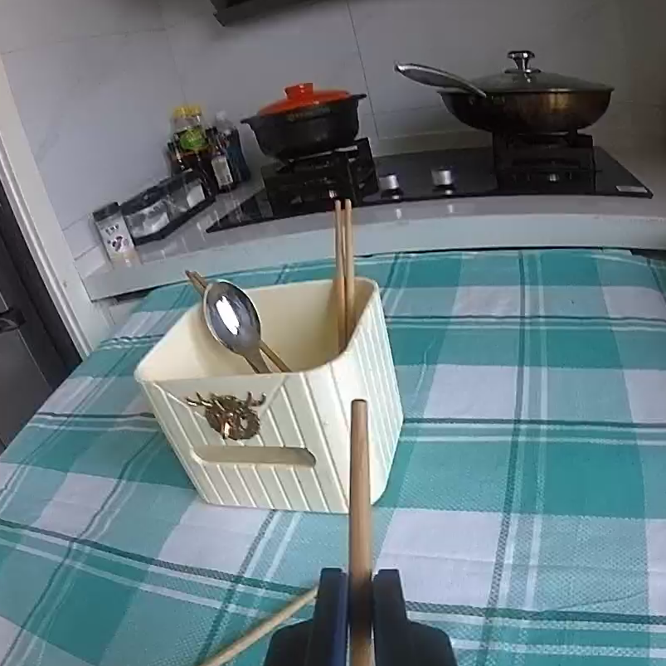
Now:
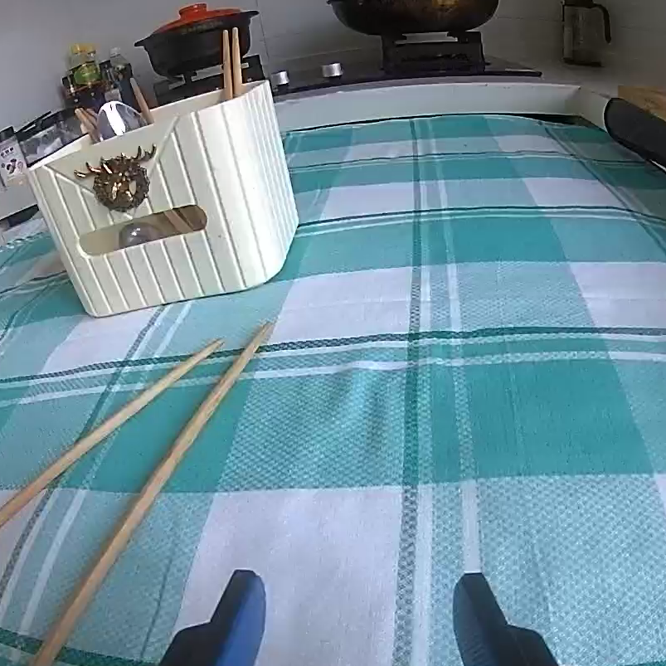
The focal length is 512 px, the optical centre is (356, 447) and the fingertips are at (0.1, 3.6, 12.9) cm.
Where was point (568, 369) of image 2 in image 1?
out of view
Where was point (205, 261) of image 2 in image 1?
[312, 488]
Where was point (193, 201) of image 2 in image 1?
[302, 445]
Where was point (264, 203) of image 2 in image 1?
[370, 443]
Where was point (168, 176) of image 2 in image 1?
[278, 421]
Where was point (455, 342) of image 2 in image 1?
[524, 624]
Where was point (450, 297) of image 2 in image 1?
[530, 563]
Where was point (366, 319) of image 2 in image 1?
[453, 583]
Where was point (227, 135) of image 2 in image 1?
[336, 394]
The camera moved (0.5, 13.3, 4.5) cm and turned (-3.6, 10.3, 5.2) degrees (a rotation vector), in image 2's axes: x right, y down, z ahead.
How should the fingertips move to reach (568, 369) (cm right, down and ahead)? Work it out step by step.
In image 1: out of view, so can't triangulate
Estimated depth ≈ 22.6 cm
Right of the camera ≈ 10.1 cm
Down from the camera ≈ -3.7 cm
Offset = (right, down, depth) − fingertips = (10.1, -3.7, 22.6) − (0.1, 3.6, 12.9) = (10.0, -7.3, 9.7) cm
Would closing now pinch that exact spot? no
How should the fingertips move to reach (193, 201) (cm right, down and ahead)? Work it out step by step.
In image 1: (302, 445)
Lens distortion: too large to triangulate
Estimated depth ≈ 27.1 cm
Right of the camera ≈ -9.8 cm
Down from the camera ≈ -14.8 cm
Offset = (right, down, depth) − fingertips = (-9.8, -14.8, 27.1) − (0.1, 3.6, 12.9) = (-9.9, -18.4, 14.2) cm
Would closing now pinch that exact spot? no
